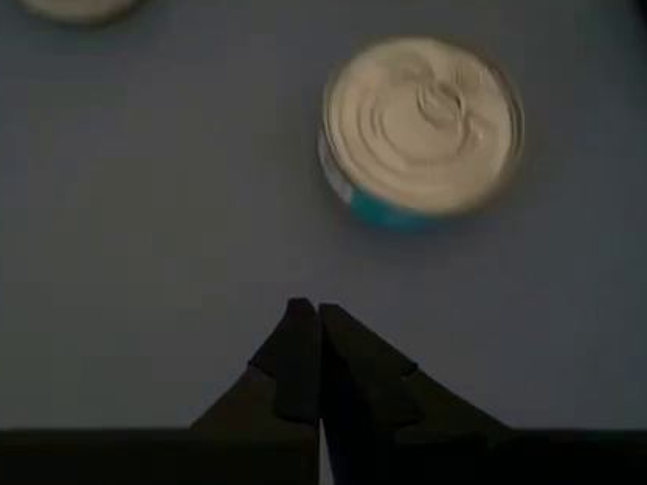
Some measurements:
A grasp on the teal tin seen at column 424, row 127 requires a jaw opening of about 8.6 centimeters.
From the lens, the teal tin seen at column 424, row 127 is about 21.6 centimeters away.
